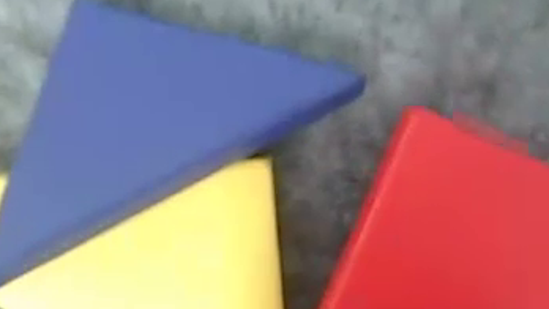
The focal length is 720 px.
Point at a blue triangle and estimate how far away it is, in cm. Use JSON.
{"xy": [145, 120], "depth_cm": 11.4}
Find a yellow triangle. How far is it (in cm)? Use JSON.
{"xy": [161, 294], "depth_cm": 12.5}
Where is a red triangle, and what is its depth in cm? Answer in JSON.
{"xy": [500, 287], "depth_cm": 12.0}
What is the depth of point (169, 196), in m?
0.119
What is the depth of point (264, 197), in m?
0.121
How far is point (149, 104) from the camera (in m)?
0.113
